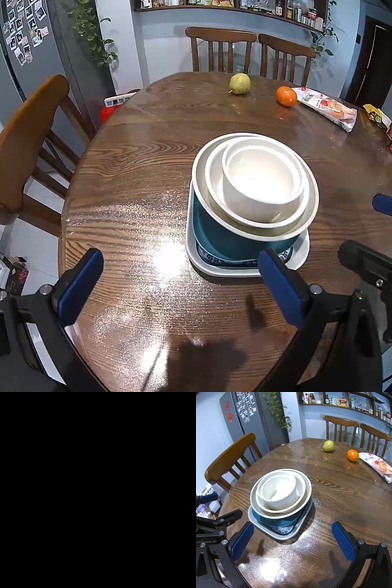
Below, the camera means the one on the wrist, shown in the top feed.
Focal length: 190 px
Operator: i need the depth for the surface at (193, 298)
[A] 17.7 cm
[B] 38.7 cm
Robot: A
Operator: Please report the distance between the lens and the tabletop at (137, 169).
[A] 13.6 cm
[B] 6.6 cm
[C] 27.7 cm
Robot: C
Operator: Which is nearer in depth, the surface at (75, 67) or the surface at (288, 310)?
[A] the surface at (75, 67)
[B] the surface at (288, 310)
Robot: B
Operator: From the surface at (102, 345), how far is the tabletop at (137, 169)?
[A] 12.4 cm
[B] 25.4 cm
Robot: B
